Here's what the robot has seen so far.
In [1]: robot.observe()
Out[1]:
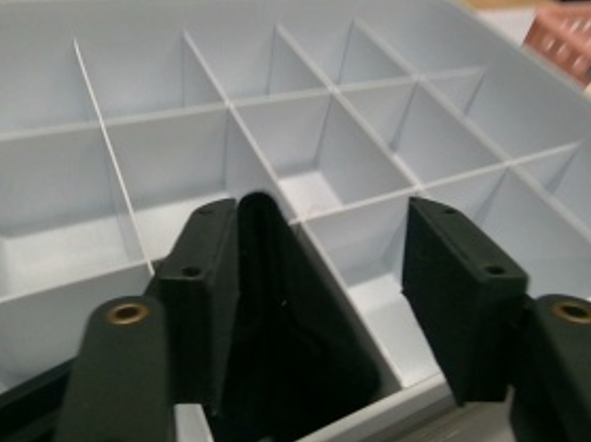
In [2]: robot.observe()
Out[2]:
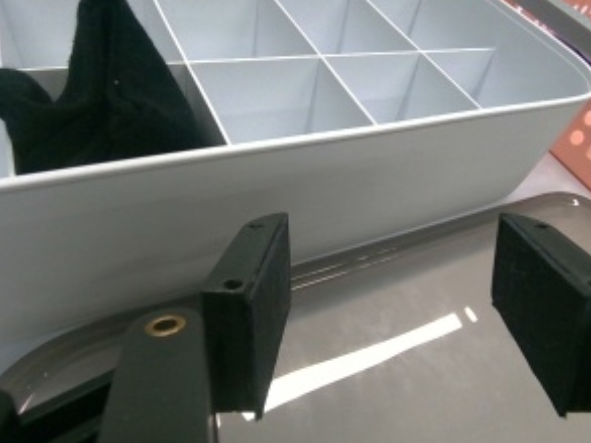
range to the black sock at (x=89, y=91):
5.3 in.
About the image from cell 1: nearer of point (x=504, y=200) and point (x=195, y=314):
Point (x=195, y=314).
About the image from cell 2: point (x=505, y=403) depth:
6.4 in.
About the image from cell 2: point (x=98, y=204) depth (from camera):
4.6 in.
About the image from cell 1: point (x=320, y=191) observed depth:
10.9 in.
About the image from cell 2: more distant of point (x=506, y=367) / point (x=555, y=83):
Point (x=555, y=83).
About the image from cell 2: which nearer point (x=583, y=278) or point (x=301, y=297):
Point (x=583, y=278).
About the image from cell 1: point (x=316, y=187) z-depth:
11.0 in.
